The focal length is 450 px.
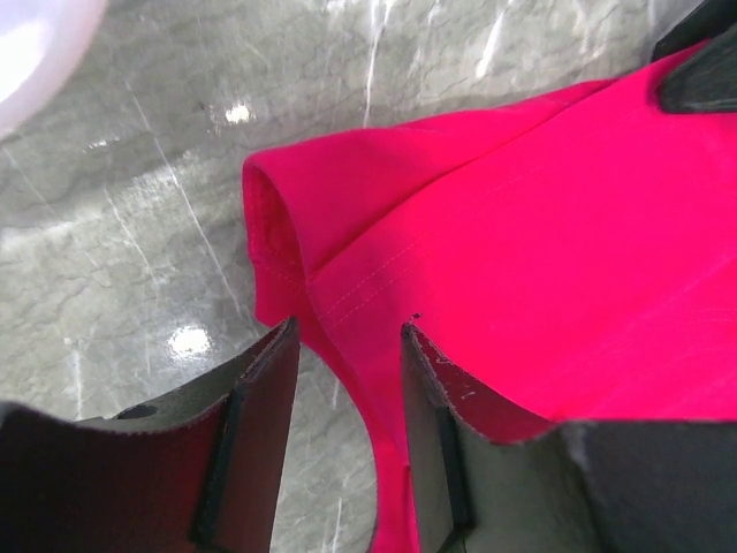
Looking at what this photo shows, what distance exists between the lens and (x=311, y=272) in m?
0.154

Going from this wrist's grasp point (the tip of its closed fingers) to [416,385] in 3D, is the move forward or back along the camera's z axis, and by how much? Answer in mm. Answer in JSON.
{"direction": "back", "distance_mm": 43}

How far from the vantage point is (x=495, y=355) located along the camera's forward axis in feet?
0.624

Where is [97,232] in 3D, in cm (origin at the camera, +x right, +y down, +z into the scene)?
(-9.4, -1.6, 15.5)

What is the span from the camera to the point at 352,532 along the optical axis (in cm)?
21.9

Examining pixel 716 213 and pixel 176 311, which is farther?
pixel 716 213

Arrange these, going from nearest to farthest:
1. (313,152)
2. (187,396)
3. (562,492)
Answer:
(562,492) → (187,396) → (313,152)

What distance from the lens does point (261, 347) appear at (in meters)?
0.116

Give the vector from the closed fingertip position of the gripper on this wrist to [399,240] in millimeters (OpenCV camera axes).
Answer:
(17, -32, 12)

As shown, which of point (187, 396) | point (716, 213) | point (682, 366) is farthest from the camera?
point (682, 366)

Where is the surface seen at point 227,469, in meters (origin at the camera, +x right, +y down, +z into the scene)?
(-0.024, 0.032, 0.076)

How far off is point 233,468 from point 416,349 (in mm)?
54

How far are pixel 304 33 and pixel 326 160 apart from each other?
4.7 centimetres

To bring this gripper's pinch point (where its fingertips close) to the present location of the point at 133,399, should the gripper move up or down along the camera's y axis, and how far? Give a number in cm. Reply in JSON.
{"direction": "down", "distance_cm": 2.9}

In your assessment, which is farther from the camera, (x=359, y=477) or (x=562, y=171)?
(x=359, y=477)

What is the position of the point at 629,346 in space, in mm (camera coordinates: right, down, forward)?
(127, 32, 216)

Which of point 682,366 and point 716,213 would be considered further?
point 682,366

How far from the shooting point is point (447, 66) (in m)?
0.172

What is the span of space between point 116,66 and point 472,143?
0.403ft

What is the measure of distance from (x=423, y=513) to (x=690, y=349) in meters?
0.209

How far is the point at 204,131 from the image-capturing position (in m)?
0.156

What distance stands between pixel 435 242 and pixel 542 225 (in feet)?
0.154

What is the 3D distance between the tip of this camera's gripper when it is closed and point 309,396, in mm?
58

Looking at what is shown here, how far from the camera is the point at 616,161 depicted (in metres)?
0.180

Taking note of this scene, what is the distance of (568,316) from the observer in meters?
0.193

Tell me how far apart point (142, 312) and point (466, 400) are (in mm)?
131

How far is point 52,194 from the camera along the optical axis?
0.149m
